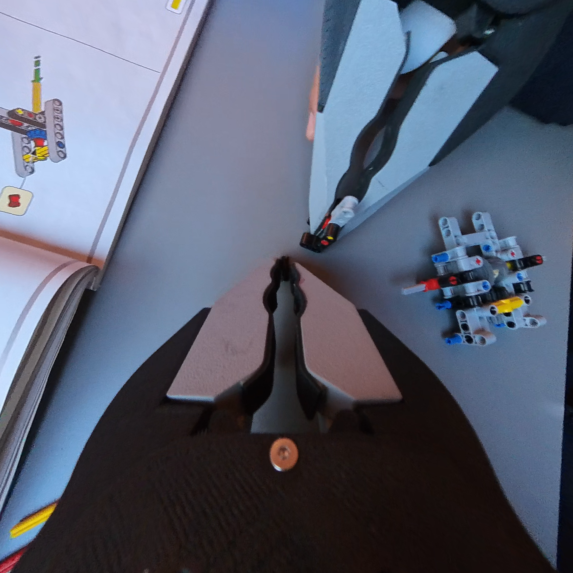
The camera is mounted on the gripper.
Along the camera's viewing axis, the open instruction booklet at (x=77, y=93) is fourteen centimetres out.
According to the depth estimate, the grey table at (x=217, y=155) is sixteen centimetres from the camera.
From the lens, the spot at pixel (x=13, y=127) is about thirteen centimetres away.
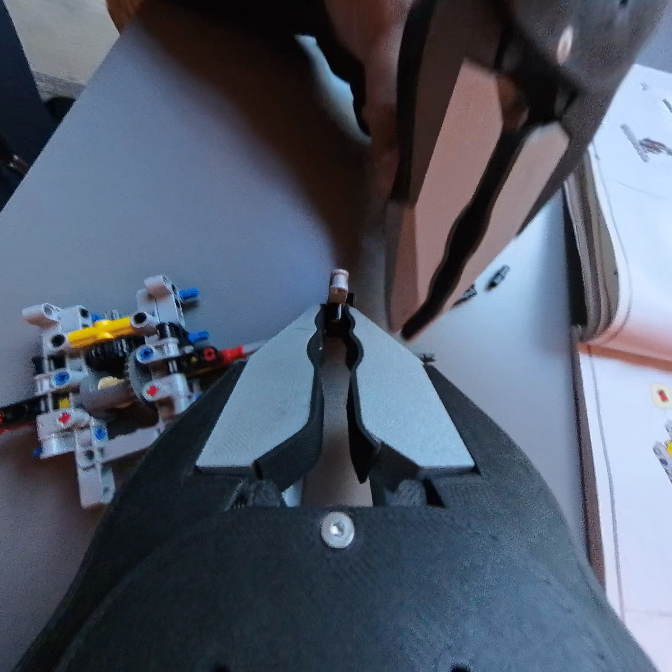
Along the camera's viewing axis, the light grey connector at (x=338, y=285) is eleven centimetres out.
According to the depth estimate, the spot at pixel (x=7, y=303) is fourteen centimetres from the camera.
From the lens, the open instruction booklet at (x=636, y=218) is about eighteen centimetres away.
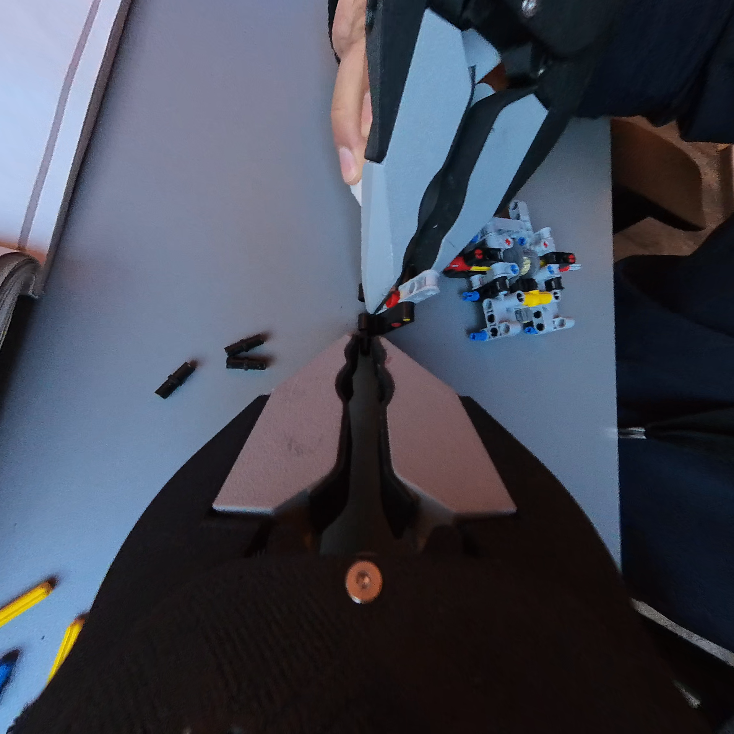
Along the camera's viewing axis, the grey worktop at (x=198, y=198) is fourteen centimetres out.
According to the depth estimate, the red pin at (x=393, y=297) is fourteen centimetres from the camera.
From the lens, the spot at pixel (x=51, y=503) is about eleven centimetres away.
